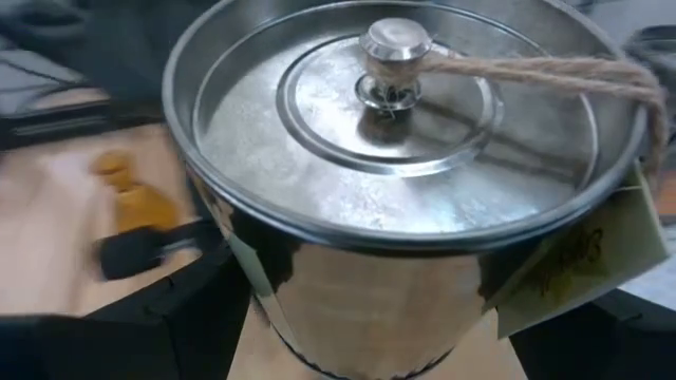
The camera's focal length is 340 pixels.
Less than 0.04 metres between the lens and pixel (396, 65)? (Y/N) N.
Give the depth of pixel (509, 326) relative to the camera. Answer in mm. 85
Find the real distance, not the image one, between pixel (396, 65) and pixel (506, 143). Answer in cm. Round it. 3
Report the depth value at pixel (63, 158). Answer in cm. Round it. 47
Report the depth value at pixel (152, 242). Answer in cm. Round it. 23
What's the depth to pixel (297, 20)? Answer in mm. 98
